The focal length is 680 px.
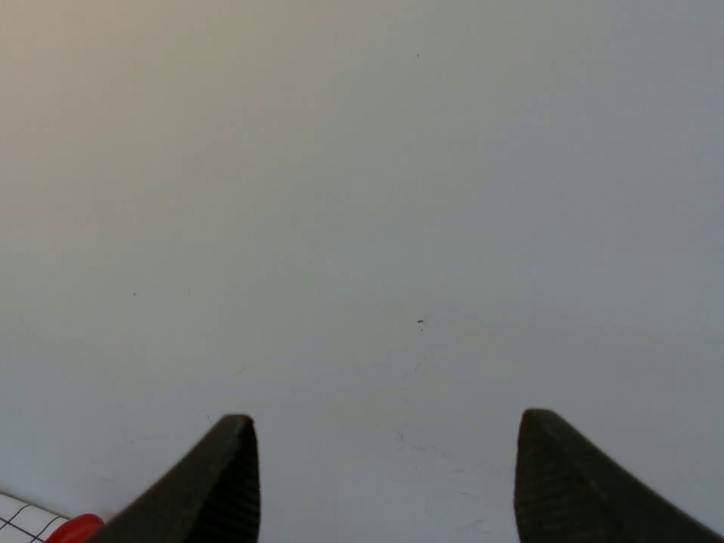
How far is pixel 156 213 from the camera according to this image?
542 mm

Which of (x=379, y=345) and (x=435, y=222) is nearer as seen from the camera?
(x=435, y=222)

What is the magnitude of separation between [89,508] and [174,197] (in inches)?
18.60

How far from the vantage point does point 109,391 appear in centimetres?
68.3

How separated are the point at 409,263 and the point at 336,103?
0.379 feet

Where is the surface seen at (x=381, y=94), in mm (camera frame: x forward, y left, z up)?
(420, -12, 108)

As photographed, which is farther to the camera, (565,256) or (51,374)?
(51,374)

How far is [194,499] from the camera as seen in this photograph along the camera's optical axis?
3.36 inches

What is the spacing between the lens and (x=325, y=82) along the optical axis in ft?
1.42

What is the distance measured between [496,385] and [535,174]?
0.16 metres

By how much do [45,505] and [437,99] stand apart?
0.74 m

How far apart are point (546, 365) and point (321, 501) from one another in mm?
276

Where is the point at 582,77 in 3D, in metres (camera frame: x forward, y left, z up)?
(0.369, -0.118, 0.104)

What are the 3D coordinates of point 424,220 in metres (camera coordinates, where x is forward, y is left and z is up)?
(0.445, -0.041, 0.033)

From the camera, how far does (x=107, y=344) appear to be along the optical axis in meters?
0.65

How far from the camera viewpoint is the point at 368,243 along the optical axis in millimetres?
471

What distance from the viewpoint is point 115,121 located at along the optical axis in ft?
1.70

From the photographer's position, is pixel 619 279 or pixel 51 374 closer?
pixel 619 279

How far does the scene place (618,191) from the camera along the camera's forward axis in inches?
15.22

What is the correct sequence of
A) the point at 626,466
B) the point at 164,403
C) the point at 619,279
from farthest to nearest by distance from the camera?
1. the point at 164,403
2. the point at 626,466
3. the point at 619,279

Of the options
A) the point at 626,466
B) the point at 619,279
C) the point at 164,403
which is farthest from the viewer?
the point at 164,403

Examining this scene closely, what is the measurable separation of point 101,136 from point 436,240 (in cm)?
27.4

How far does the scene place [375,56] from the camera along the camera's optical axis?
1.347 ft
